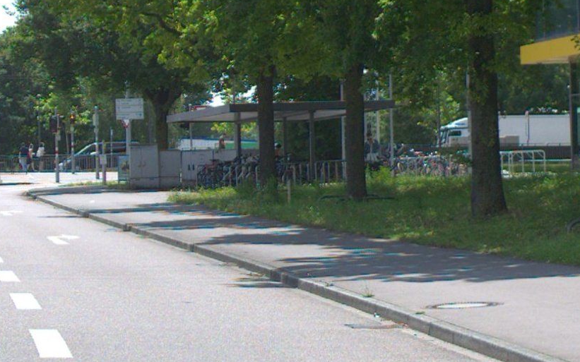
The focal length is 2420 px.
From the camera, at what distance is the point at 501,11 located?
43.9m

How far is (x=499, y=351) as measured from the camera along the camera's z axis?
63.3 ft

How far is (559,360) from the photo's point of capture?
17.6m

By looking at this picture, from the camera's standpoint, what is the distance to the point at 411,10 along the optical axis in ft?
147

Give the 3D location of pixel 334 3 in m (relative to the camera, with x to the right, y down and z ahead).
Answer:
(0.88, -3.50, 48.20)

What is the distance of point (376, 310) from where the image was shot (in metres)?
25.0

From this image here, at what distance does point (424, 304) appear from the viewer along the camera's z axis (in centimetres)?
2381

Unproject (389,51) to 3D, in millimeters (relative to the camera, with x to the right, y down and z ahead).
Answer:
(1867, -2426, 45656)

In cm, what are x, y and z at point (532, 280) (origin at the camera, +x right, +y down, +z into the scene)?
(264, 108, 2654)

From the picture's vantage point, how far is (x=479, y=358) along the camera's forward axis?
19015 millimetres

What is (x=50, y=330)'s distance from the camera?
2122 centimetres

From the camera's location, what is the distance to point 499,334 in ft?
65.5
